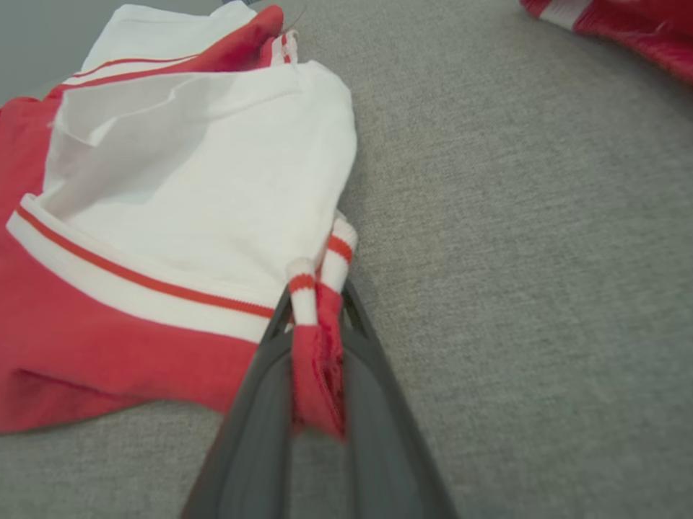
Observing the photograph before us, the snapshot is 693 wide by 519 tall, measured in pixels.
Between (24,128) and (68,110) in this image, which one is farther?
(24,128)

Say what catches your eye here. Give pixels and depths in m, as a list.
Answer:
- garment (146,216): 0.125 m

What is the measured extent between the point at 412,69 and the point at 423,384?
0.457 feet

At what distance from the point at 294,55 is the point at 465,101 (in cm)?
8.1

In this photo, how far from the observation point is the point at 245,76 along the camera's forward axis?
0.150 m

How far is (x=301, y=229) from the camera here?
0.112m

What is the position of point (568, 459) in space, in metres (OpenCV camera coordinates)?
(0.050, 0.045, 0.085)

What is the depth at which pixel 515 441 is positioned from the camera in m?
0.088

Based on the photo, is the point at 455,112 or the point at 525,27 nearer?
the point at 455,112

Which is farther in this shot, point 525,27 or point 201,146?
point 525,27

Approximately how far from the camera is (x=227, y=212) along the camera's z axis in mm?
121

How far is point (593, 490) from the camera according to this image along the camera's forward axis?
8.2 centimetres

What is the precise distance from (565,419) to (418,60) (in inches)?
6.09

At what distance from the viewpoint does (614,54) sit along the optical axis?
0.148 metres

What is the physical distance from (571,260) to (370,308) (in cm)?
5.8

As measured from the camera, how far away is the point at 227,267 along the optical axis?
0.365ft

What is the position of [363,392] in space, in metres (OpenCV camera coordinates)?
(0.003, 0.025, 0.068)

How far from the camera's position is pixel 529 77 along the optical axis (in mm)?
149
